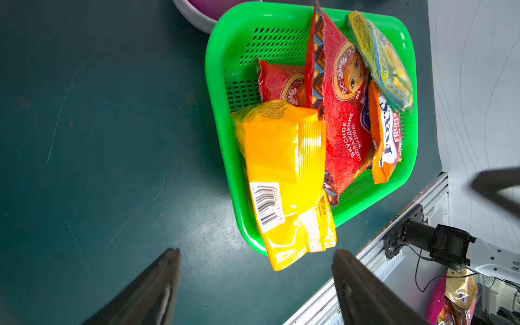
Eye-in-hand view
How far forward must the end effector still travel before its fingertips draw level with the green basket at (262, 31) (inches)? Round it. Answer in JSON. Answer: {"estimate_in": 7}
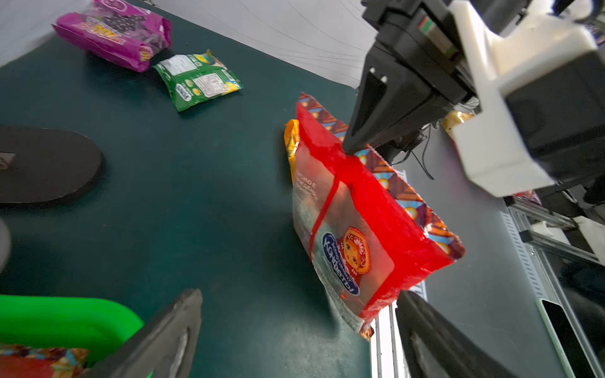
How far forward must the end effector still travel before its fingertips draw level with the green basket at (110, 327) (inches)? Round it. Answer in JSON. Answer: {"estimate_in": 2}
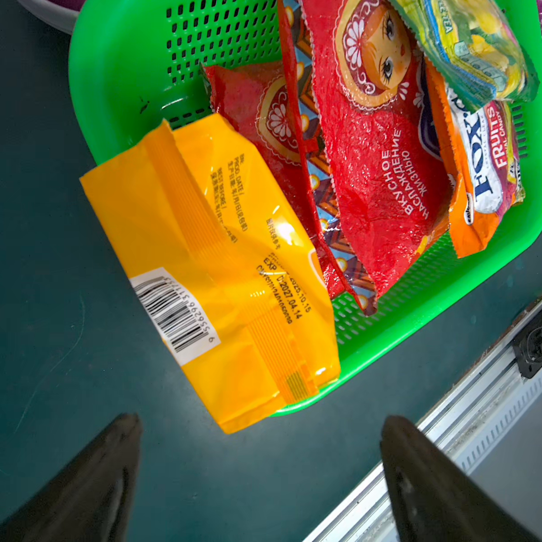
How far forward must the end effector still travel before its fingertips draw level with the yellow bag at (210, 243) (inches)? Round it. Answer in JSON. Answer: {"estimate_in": 2}
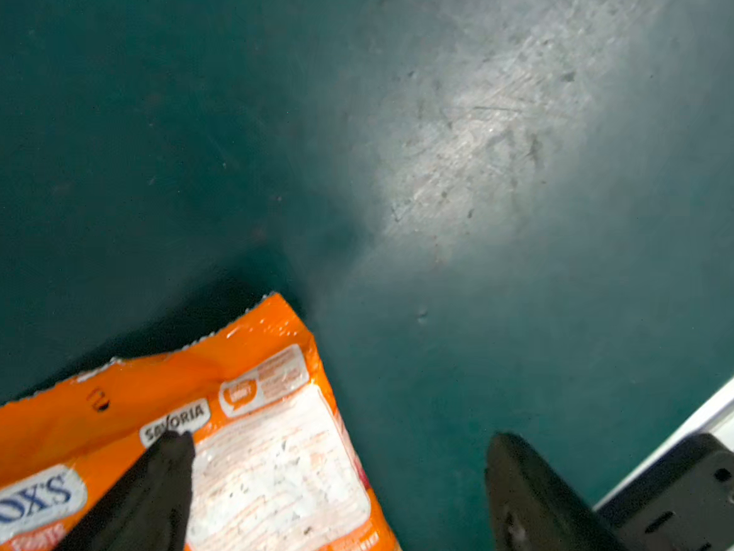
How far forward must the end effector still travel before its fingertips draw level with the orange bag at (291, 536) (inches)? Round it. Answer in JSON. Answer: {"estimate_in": 1}
